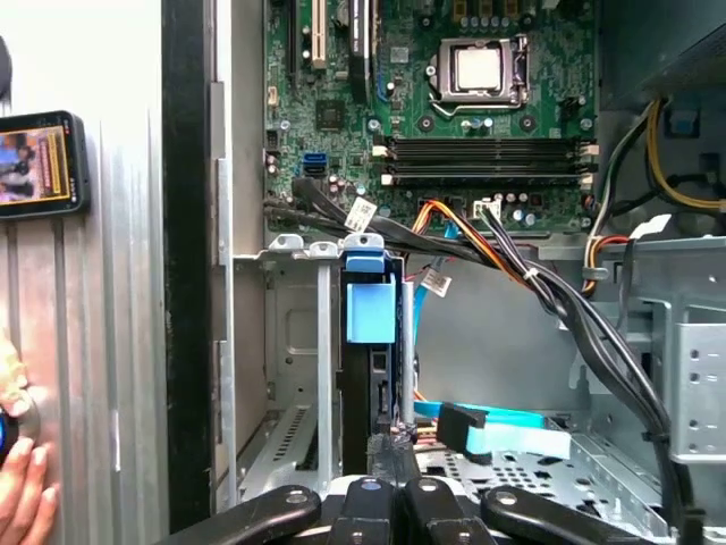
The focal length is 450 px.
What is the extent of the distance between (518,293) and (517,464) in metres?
0.131

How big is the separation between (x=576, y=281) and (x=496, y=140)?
0.412 feet

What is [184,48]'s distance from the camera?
17.9cm

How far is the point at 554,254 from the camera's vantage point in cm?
33.9

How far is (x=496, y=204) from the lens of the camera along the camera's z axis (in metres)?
0.309

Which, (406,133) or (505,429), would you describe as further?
(406,133)

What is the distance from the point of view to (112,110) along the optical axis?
353 mm

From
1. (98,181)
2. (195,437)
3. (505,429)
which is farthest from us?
(98,181)

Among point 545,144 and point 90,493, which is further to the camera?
point 90,493

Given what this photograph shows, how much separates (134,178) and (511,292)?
1.024ft

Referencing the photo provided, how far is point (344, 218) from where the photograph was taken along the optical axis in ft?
0.892

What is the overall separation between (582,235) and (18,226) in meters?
0.446

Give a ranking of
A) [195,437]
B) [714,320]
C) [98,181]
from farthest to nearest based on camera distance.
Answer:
[98,181] > [714,320] > [195,437]

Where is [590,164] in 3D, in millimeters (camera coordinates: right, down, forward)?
(160, -80, 314)

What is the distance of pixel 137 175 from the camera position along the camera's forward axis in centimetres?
35.4

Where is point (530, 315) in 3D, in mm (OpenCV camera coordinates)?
(132, 30, 355)

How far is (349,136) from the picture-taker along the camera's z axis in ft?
1.094

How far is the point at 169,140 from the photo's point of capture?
18.0 centimetres

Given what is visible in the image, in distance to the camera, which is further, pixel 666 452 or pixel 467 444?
pixel 666 452

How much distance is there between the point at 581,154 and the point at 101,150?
36.6 centimetres

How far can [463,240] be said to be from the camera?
11.56 inches

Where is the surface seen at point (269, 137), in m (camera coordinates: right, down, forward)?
(-0.069, -0.102, 0.328)

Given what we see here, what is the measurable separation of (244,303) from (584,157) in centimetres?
25.8
